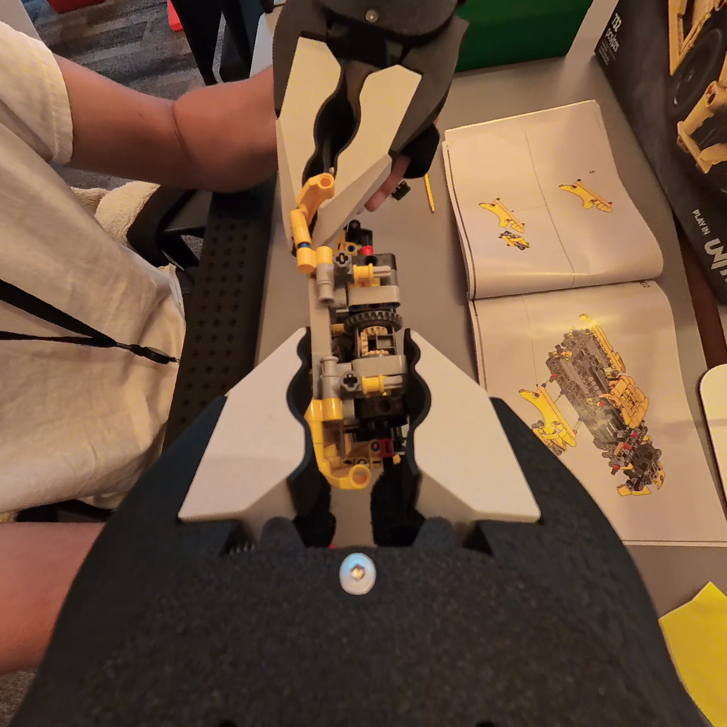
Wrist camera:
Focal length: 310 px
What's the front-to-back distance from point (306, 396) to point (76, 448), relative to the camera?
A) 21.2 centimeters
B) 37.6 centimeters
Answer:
A
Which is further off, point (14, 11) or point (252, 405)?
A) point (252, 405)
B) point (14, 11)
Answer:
B
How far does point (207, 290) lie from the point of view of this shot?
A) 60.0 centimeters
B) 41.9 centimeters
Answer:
B
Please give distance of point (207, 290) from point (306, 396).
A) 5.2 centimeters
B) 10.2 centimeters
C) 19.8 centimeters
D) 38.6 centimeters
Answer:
D
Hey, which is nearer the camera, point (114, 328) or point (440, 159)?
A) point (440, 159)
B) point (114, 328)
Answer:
B
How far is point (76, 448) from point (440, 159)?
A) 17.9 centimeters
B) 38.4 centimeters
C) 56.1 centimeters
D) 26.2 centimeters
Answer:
C
